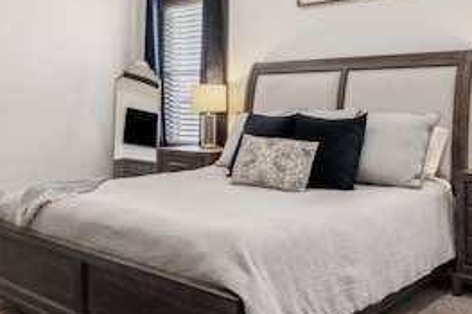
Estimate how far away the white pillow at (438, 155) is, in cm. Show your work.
Endpoints: (443, 126), (429, 178)
Actual size ≈ 35.6 cm
Size in pixels = √((443 - 429)² + (178 - 126)²) = 54 px
Focal length ≈ 550 px
Distance from the camera = focal length · actual size / size in pixels = 550 · 35.6 / 54 = 362.6 cm
